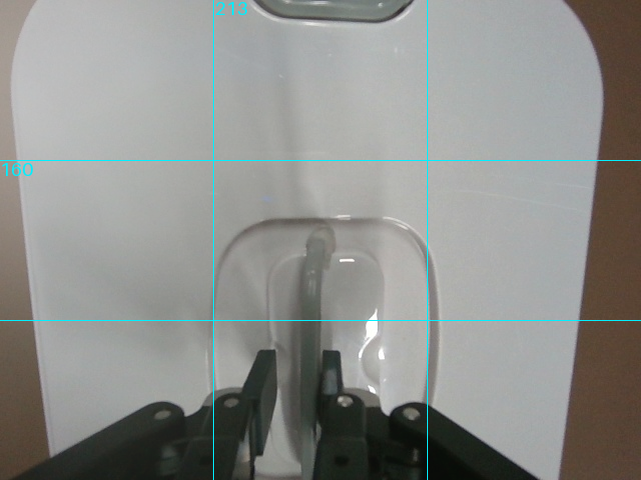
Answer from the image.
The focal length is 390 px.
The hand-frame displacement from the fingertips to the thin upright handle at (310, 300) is 5 millimeters to the right, 36 millimeters up and 13 millimeters forward.
